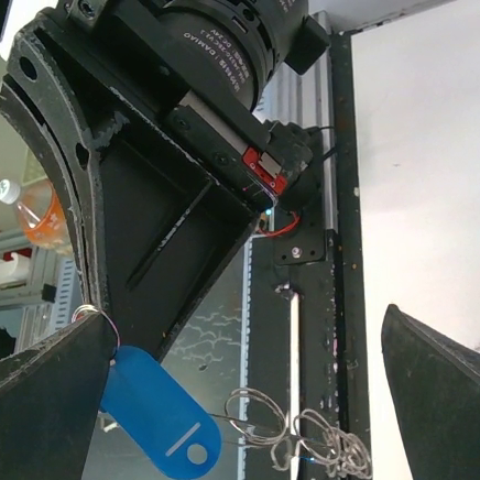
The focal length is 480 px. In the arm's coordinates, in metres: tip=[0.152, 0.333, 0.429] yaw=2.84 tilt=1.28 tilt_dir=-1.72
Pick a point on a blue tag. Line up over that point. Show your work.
Blue tag: at (149, 404)
Spot straight below the gripper: (430, 403)
Error right in the image: about -0.026 m
Error up in the image: about -0.026 m
Image right, in the arm's axes = (cos(yaw), sin(yaw)) = (cos(2.84), sin(2.84)) = (-0.955, 0.297)
Image up, in the arm's axes = (-sin(yaw), cos(yaw)) = (-0.297, -0.955)
Move = error right * image right + error up * image up = -0.026 * (-0.955, 0.297) + (-0.026) * (-0.297, -0.955) = (0.033, 0.017) m
Target = tip + move = (0.152, 0.333) + (0.033, 0.017) = (0.185, 0.350) m
Distance to move = sqrt(0.033^2 + 0.017^2) = 0.037 m
Lined up already (within 0.02 m)? 0.037 >= 0.02, so no
